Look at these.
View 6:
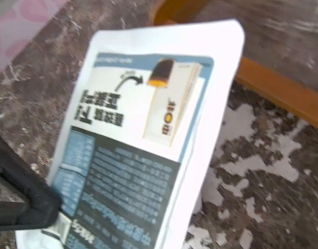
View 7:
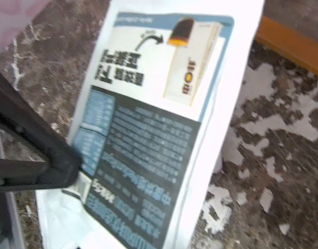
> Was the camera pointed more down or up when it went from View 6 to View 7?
Down
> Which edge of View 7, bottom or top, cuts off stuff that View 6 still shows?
Top
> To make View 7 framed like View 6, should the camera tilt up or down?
Up
